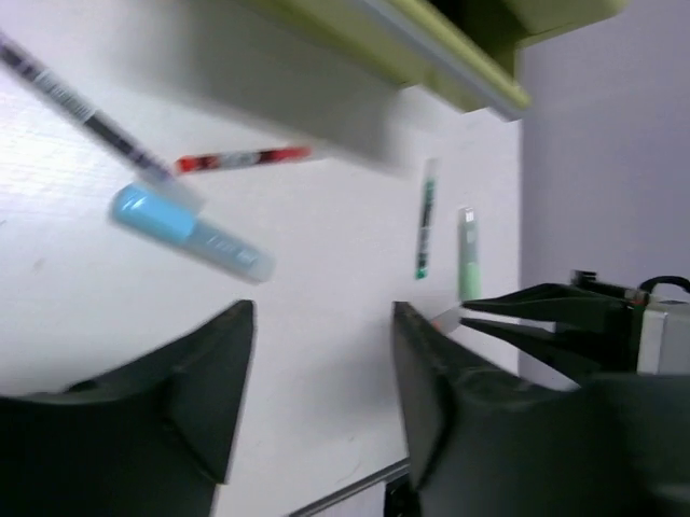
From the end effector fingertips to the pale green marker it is 0.43 m.
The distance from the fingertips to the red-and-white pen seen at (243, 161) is 0.20 m.
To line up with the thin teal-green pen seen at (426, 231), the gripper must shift right.
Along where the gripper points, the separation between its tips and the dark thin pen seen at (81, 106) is 0.14 m.
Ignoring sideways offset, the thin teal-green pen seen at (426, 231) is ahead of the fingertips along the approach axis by 0.25 m.
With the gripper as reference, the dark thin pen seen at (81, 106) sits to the left.
